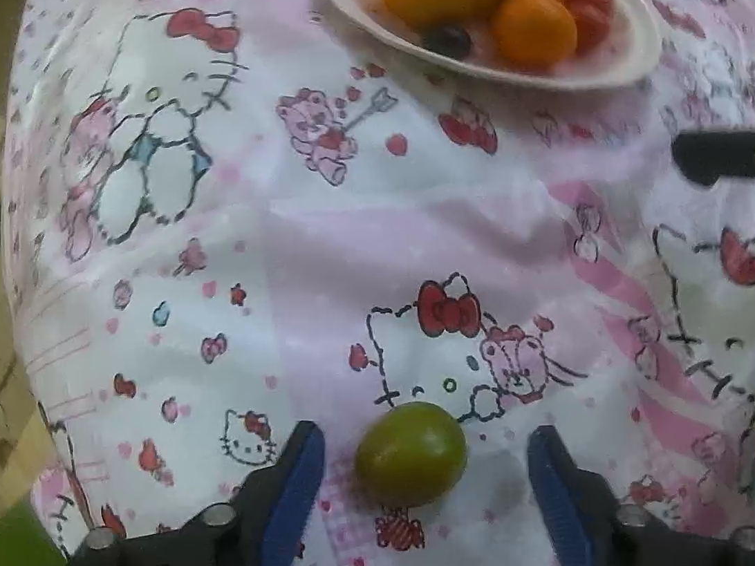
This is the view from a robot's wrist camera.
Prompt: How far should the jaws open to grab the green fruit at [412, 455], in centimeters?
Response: About 3.2 cm

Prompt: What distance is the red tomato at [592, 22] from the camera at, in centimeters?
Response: About 17.8 cm

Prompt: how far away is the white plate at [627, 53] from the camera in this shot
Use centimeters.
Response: About 18.6 cm

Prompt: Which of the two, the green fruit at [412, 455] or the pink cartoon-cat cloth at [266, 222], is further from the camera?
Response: The pink cartoon-cat cloth

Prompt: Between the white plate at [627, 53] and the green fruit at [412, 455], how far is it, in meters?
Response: About 0.234 m

